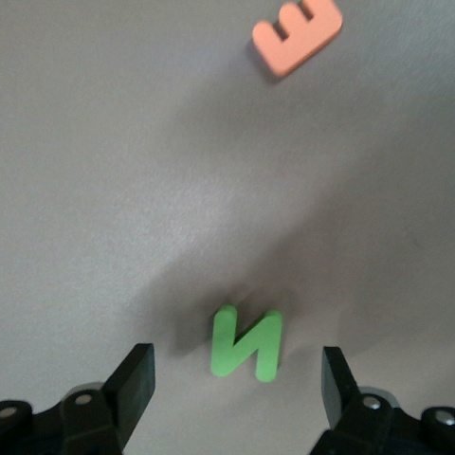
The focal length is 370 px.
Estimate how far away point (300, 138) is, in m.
0.153
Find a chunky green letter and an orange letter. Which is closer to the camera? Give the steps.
Chunky green letter: at (231, 351), depth ≈ 16.3 cm
Orange letter: at (311, 33), depth ≈ 13.9 cm
Compare the depths: 13.9 < 16.3
Answer: orange letter
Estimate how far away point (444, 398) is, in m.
0.170
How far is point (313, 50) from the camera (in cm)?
14.1
